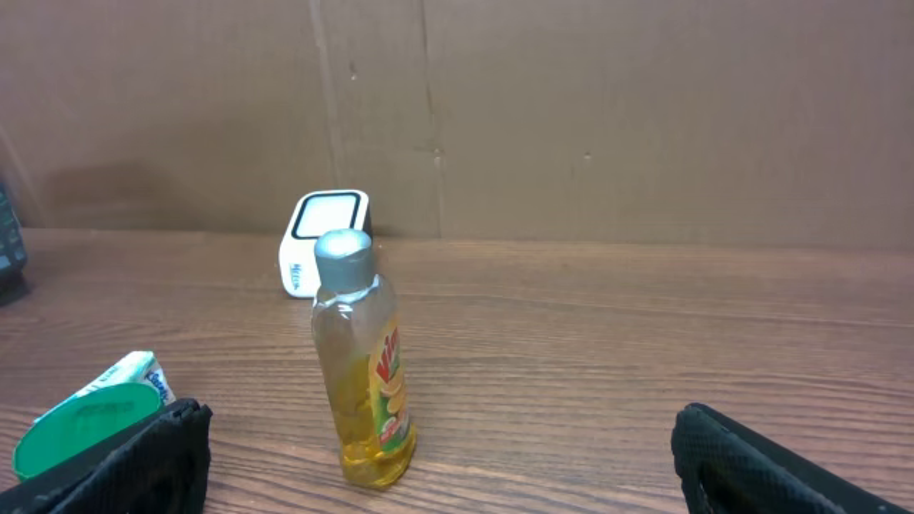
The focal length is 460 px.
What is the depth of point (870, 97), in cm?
47.6
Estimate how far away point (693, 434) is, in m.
0.09
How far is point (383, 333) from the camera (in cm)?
26.1
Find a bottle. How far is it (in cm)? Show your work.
Location: (353, 314)
Endpoints: (320, 364), (399, 352)
Size in the image = √((399 − 320)² + (364 − 352)²) = 80 px
Physical size ≈ 4.5 cm
Distance from the camera = focal length × physical size ÷ size in the image = 460 × 4.5 ÷ 80 = 25.9 cm
